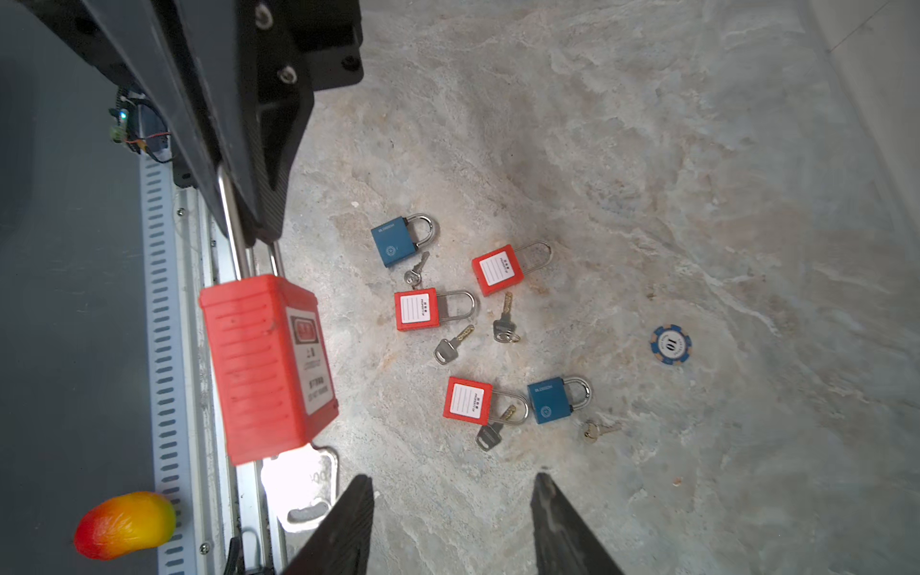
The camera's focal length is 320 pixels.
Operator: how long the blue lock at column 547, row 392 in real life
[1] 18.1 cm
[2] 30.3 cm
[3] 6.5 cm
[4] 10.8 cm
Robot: 3
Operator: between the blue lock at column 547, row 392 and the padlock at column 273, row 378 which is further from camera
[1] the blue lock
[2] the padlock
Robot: 1
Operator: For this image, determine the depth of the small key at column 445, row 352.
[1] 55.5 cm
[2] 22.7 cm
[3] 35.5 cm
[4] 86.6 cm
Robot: 3
